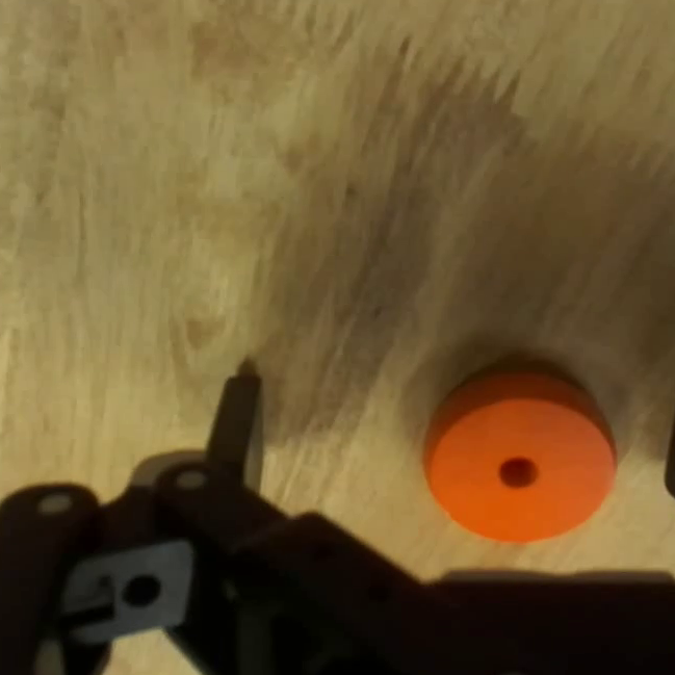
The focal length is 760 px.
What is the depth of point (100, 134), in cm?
13.7
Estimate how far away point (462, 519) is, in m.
0.156
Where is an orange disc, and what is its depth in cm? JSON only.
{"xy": [519, 453], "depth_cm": 14.7}
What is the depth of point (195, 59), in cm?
12.9
